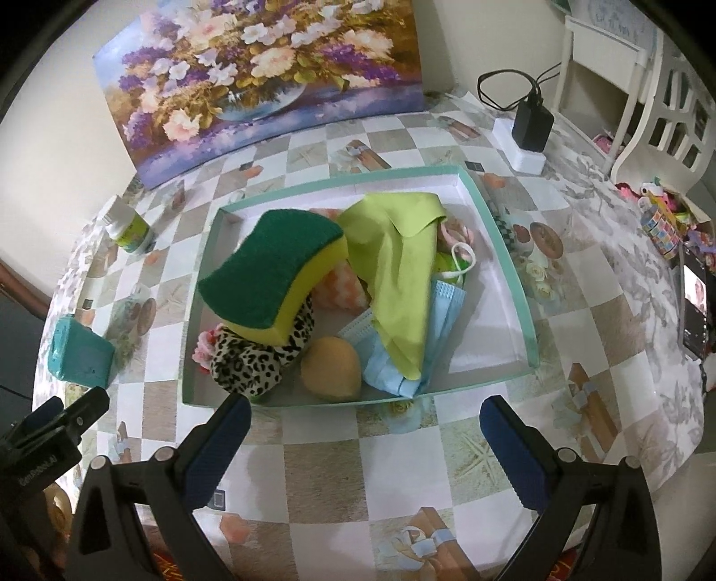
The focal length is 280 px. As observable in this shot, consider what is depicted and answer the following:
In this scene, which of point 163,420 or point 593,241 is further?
point 593,241

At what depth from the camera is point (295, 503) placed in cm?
17.1

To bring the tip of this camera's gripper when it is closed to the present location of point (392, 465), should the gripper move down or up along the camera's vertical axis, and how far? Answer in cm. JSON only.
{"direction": "down", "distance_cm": 7.4}

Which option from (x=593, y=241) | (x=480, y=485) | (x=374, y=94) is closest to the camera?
(x=480, y=485)

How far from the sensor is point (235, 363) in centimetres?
16.7

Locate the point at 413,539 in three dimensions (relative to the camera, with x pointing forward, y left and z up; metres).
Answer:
(0.148, -0.037, -0.162)

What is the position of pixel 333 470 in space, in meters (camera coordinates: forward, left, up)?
(0.182, 0.022, -0.117)

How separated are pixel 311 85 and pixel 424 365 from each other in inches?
18.05

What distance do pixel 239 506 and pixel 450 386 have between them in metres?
0.201

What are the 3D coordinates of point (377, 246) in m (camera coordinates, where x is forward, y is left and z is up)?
(0.213, -0.012, 0.055)

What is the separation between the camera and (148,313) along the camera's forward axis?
27.4 centimetres

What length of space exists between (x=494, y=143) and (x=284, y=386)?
429 mm

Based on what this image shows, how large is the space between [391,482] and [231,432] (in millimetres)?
135

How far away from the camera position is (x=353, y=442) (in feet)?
0.628

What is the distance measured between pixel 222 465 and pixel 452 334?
189 mm

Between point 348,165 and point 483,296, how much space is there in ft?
0.785

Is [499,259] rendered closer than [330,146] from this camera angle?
Yes

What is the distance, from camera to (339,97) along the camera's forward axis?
35.5cm

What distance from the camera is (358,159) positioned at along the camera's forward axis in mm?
324

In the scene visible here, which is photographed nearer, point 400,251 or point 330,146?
point 400,251

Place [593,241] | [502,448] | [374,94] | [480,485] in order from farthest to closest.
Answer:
[374,94] > [593,241] > [480,485] > [502,448]

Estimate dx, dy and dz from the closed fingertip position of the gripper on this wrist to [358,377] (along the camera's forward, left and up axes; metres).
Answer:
(0.059, 0.004, -0.007)

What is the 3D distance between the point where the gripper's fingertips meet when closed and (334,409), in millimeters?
87

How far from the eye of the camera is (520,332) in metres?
0.199

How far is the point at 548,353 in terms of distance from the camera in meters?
0.200

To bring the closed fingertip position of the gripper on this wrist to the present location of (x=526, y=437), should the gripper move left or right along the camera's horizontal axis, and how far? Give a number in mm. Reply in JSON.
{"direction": "right", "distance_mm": 52}

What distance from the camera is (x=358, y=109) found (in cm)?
37.6
